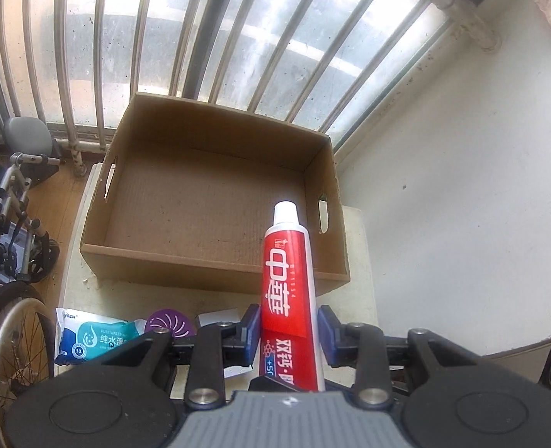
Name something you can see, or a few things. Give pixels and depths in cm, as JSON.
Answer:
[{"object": "cardboard box", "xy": [213, 197], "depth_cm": 53.4}]

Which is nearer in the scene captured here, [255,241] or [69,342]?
[69,342]

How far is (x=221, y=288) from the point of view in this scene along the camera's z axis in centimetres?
44.4

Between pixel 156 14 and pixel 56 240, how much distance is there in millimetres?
834

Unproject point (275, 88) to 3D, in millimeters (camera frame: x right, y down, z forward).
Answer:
(-4, -419, 815)

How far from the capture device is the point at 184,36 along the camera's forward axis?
2.071ft

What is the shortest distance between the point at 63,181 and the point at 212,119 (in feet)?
2.905

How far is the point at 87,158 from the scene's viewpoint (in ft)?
3.127

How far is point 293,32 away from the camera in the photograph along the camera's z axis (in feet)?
2.092

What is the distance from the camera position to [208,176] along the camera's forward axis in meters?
0.549

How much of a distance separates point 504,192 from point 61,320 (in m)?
0.872

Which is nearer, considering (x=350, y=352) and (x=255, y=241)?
(x=350, y=352)

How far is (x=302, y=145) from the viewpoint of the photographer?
1.856 ft

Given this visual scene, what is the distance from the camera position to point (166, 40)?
0.637 metres

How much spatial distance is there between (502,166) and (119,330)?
81.4 centimetres

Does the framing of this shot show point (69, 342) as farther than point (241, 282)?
No

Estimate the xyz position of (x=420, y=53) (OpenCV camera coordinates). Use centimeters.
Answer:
(41.1, -50.3, 64.9)

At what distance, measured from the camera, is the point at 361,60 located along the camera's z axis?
2.332 feet
